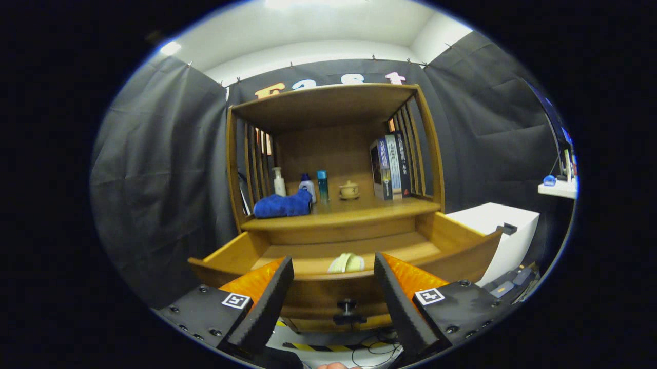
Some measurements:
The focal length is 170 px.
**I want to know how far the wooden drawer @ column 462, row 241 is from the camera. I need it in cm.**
26.5cm

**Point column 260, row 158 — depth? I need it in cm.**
59.9cm

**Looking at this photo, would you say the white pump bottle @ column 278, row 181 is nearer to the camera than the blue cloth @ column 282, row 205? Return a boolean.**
False

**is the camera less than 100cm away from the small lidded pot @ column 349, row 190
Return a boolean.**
True

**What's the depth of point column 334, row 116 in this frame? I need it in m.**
0.605m

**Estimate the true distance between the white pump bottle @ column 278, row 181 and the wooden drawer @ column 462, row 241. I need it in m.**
0.683m

